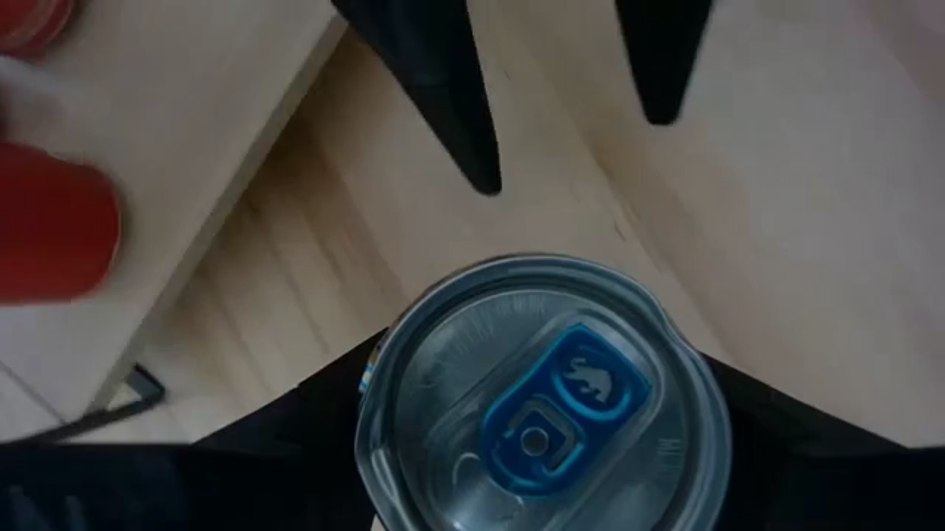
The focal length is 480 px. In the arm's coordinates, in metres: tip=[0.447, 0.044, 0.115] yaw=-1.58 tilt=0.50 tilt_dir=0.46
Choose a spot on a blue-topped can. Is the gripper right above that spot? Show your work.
Blue-topped can: pixel (542, 425)
Spot straight below the gripper: (519, 353)
Offset right in the image ≈ 0.010 m
Offset up in the image ≈ -0.006 m
Image right, in the arm's axes = (cos(yaw), sin(yaw)) = (cos(-1.58), sin(-1.58)) = (-0.009, -1.000)
Image up, in the arm's axes = (-sin(yaw), cos(yaw)) = (1.000, -0.009)
Move = offset right * image right + offset up * image up = 0.010 * (-0.009, -1.000) + (-0.006) * (1.000, -0.009) = (-0.006, -0.010) m
Target = tip + move = (0.447, 0.044) + (-0.006, -0.010) = (0.441, 0.034) m
Length of the move = sqrt((-0.006)^2 + (-0.010)^2) = 0.012 m
Lined up (within 0.02 m)? 0.012 < 0.02, so yes
